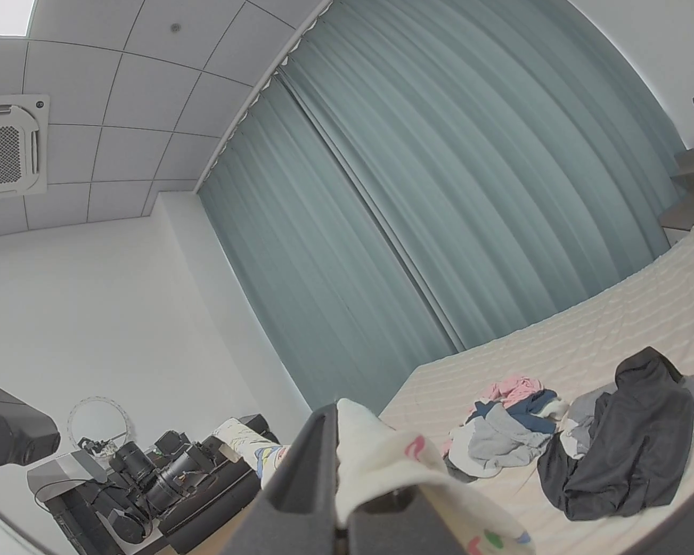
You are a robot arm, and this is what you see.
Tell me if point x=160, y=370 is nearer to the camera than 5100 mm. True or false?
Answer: true
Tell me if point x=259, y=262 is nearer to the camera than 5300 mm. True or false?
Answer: true
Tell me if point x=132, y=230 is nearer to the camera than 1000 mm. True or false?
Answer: false
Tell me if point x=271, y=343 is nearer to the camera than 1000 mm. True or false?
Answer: false
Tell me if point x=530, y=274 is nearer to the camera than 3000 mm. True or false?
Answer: true
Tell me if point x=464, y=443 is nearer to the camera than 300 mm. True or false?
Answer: false
